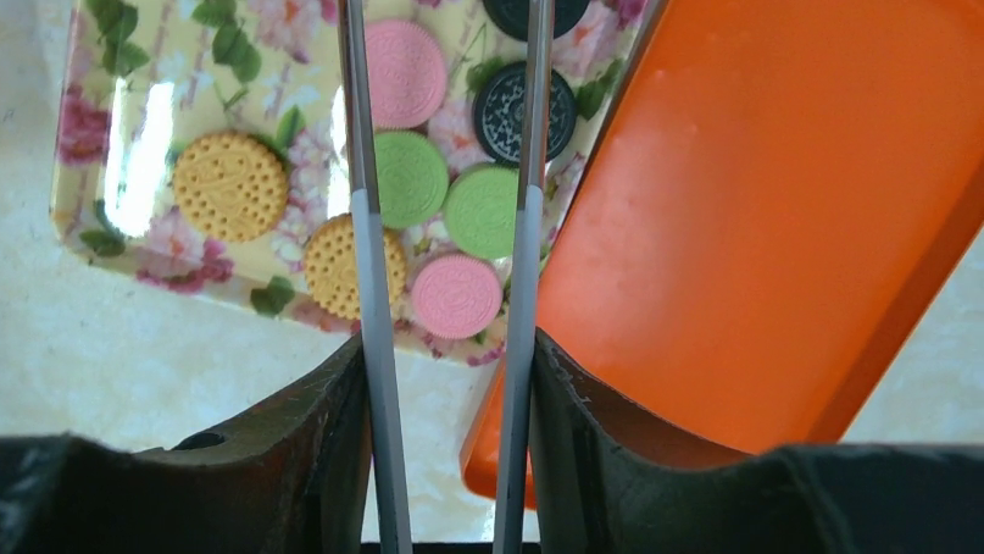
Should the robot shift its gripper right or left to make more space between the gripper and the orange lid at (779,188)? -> left
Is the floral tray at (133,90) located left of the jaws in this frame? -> Yes
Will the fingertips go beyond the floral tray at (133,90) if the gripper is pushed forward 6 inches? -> Yes
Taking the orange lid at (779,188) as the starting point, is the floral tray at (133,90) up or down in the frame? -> up
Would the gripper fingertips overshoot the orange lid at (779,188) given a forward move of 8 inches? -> Yes
